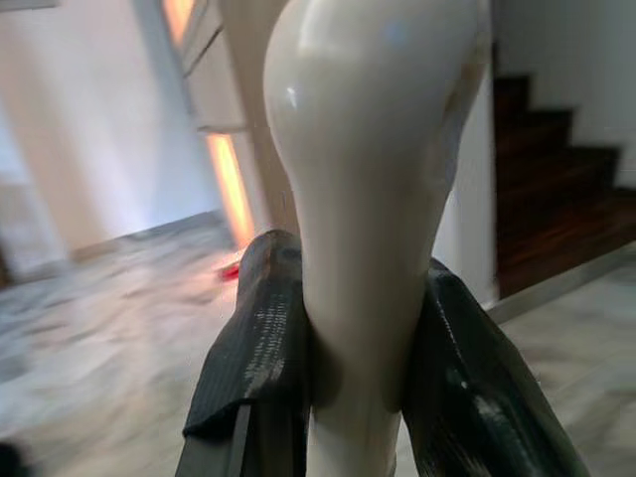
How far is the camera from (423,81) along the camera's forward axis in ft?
0.219

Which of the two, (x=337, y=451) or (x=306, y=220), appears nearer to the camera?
(x=306, y=220)

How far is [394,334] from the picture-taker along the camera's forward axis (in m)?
0.066

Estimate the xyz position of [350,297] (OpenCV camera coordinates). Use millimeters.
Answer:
(4, 9, 61)

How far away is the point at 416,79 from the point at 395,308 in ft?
0.123

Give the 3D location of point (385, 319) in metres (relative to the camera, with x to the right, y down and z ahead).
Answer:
(0.010, 0.013, 0.063)

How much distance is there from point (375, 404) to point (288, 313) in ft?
0.086

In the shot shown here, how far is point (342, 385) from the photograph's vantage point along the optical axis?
0.069 meters

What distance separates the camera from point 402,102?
67 mm

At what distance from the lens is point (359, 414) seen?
74 millimetres

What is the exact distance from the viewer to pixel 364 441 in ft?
0.264

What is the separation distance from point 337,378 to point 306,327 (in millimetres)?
11

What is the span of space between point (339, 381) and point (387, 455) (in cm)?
5.0

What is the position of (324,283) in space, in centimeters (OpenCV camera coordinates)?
(0.0, 0.7, 6.1)

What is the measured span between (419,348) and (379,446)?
29 mm

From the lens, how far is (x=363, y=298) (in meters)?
0.061

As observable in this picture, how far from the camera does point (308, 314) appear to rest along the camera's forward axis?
0.066 m

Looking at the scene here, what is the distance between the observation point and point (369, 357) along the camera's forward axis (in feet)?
0.220
